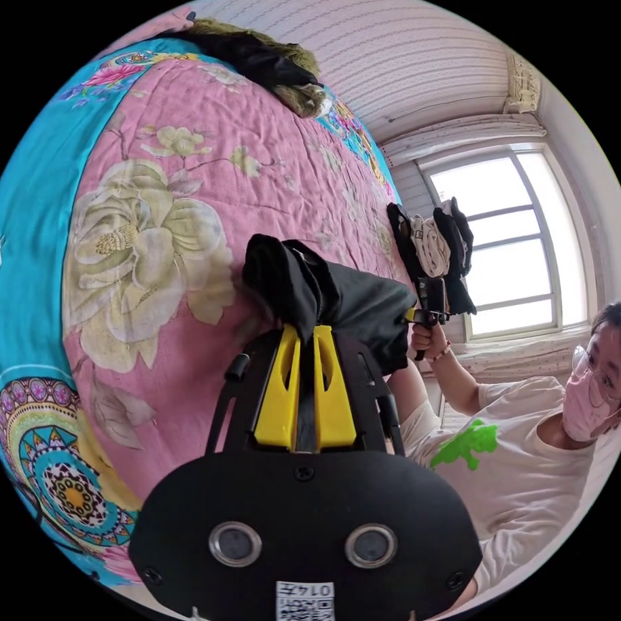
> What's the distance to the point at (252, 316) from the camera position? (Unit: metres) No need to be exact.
0.18 metres, roughly.
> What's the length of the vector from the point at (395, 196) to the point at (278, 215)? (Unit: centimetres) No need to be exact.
151 centimetres or so.
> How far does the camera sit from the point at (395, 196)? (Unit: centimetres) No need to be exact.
It's about 131 centimetres away.
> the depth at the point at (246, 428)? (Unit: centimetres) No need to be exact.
6 centimetres, roughly.
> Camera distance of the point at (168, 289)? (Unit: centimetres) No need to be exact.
About 13 centimetres.
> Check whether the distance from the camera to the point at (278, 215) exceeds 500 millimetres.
no
